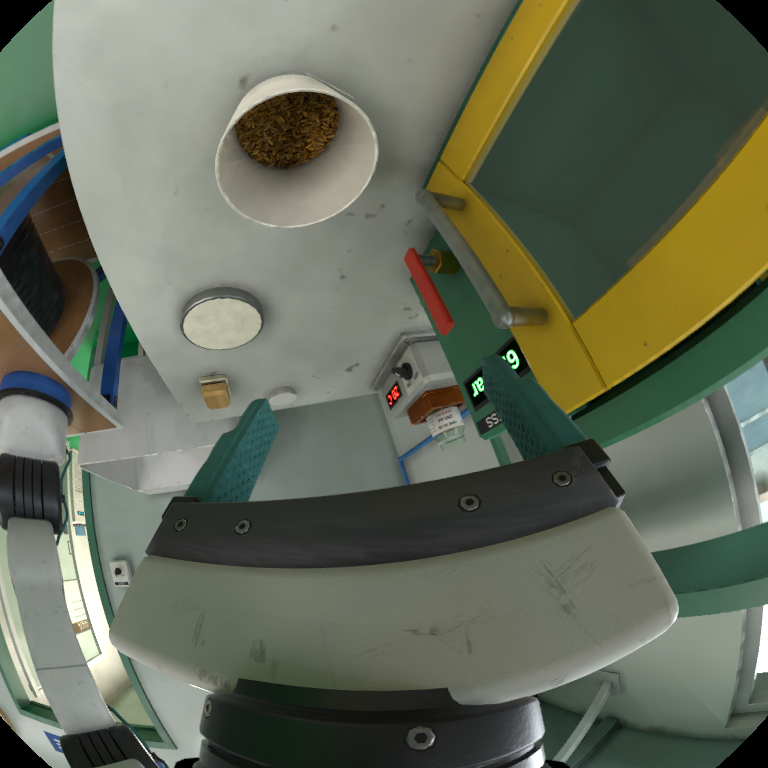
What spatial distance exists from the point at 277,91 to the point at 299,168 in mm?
116

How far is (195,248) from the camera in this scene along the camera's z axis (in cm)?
24.8

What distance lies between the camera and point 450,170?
221 millimetres

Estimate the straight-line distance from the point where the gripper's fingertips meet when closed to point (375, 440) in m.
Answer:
1.396

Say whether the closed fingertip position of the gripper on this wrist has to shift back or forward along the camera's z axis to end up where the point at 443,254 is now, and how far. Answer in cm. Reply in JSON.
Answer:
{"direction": "forward", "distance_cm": 14.0}

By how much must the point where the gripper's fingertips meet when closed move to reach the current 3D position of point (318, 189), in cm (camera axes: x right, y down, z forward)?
(-4.2, -14.5, 3.3)

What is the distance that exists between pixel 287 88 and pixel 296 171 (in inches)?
4.43

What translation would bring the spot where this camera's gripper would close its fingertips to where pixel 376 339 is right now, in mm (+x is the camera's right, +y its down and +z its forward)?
(-8, -84, 382)

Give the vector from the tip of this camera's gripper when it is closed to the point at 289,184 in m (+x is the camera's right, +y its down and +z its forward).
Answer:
(-0.067, -0.157, 0.038)

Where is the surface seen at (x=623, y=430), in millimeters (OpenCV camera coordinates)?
(144, 28, 143)

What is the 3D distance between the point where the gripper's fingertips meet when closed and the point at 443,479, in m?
0.092

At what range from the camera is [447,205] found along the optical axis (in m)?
0.210

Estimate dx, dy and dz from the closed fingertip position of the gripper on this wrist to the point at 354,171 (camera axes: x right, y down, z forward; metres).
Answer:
(-0.015, -0.145, 0.015)

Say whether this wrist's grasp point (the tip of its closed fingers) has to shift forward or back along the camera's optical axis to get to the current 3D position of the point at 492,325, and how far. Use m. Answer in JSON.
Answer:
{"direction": "forward", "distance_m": 0.125}

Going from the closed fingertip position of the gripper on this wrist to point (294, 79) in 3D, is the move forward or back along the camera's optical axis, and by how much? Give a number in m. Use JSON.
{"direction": "back", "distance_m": 0.040}

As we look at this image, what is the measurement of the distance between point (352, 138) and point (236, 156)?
0.084 metres

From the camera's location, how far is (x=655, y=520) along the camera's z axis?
401 mm

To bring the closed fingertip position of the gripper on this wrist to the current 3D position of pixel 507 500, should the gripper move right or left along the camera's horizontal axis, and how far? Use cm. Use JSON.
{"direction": "right", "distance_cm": 2.9}

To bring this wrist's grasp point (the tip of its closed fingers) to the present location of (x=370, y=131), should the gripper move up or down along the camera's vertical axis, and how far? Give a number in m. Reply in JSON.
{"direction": "up", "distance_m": 0.144}

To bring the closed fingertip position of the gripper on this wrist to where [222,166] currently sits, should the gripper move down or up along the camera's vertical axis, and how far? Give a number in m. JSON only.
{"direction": "up", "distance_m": 0.129}
